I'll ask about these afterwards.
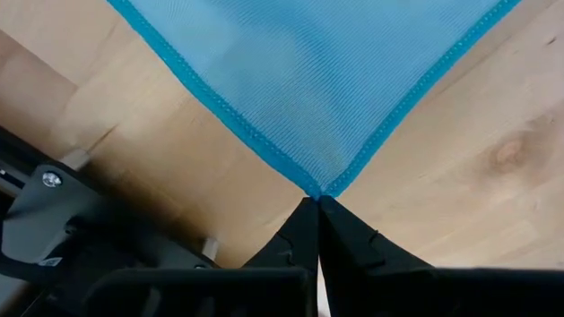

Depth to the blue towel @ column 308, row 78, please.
5.4 inches
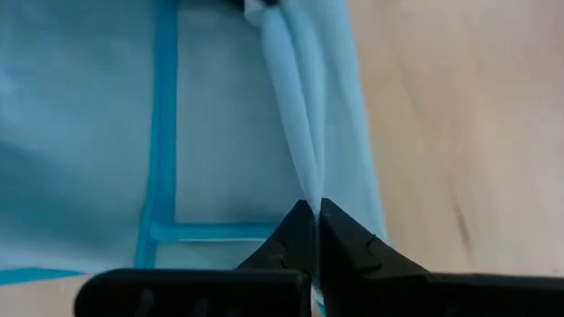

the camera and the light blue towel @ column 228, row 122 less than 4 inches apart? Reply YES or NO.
NO
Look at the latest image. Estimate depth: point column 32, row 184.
5.0 inches
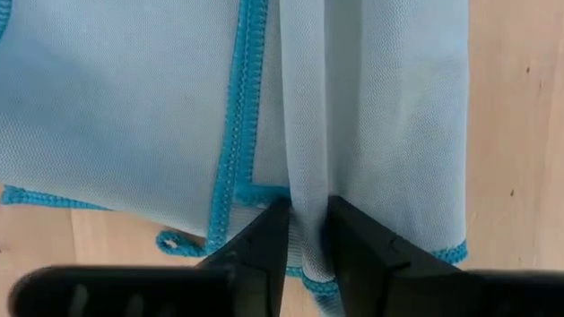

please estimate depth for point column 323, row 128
3.8 inches
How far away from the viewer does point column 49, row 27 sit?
3.9 inches
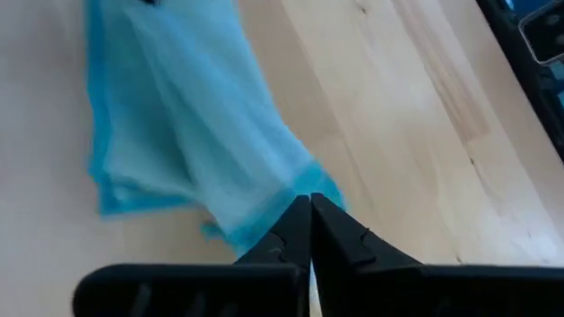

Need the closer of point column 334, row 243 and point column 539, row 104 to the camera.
Point column 334, row 243
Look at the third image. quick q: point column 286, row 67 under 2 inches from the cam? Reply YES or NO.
NO
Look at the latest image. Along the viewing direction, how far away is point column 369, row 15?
9.3 inches
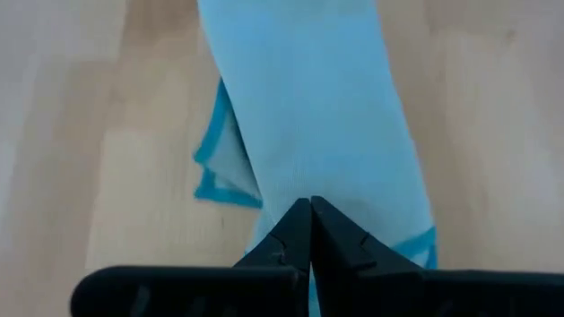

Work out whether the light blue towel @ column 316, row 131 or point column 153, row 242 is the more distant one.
Point column 153, row 242
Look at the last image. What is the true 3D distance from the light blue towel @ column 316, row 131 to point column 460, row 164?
3.2 inches
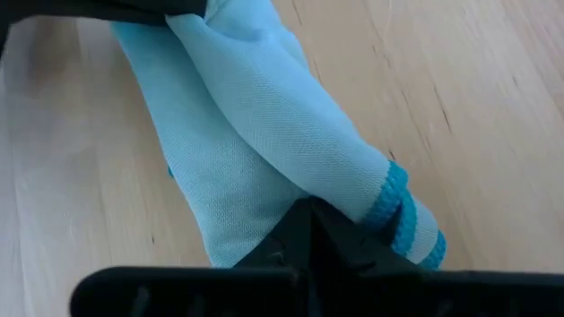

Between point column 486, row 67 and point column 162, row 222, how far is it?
5.0 inches
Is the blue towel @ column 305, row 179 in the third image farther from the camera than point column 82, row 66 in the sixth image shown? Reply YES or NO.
NO
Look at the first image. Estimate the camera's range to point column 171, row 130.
6.6 inches
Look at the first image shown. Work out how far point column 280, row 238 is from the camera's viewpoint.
2.8 inches
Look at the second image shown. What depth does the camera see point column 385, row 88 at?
5.7 inches
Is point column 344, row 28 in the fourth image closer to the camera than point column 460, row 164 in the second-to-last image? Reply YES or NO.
NO
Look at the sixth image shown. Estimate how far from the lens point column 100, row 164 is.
4.6 inches
